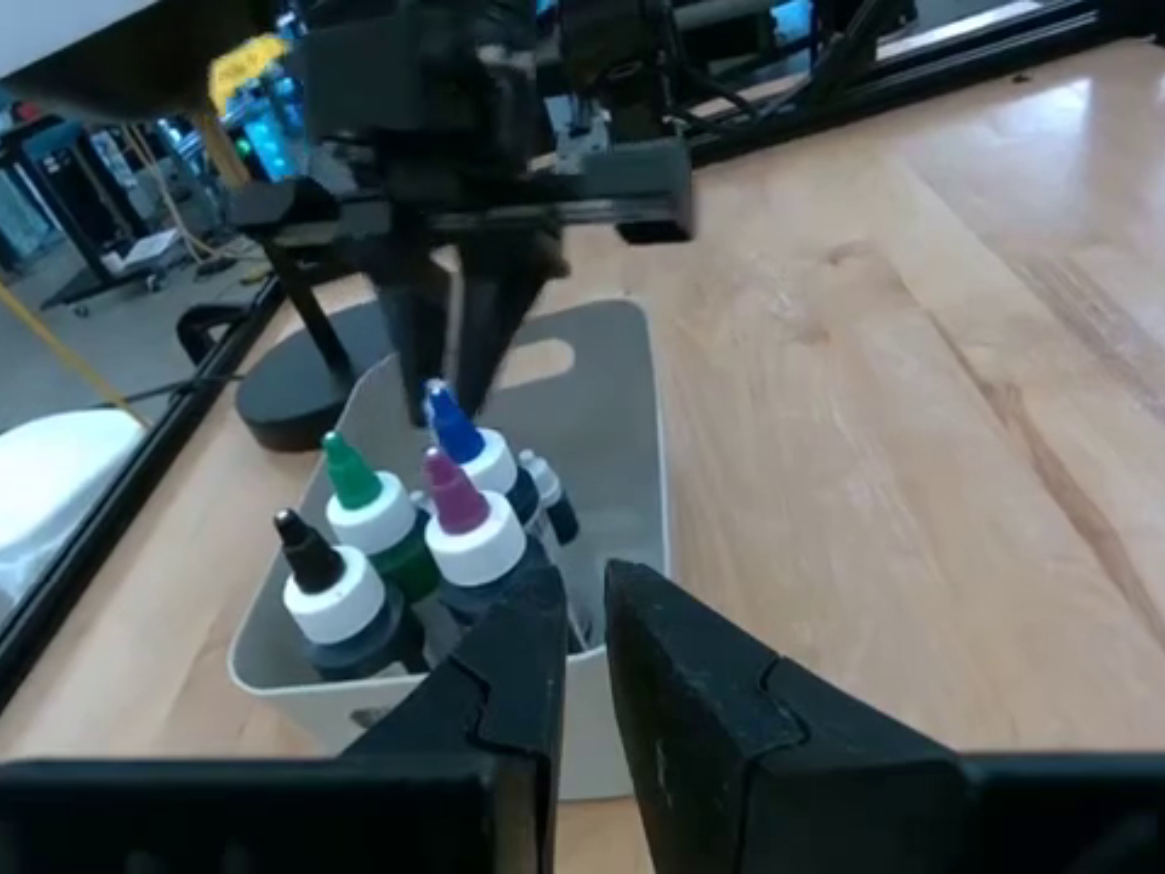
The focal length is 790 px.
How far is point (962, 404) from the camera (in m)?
0.344
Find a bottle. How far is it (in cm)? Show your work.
Position in the image: (348, 610)
Endpoints: (293, 617), (380, 579)
Size in pixels = sqrt((380 - 293)^2 + (617 - 579)^2) = 95 px
Physical size ≈ 2.7 cm
Distance from the camera = focal length * physical size / size in pixels = 790 * 2.7 / 95 = 22.5 cm
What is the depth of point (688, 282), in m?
0.519
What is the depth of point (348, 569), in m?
0.234
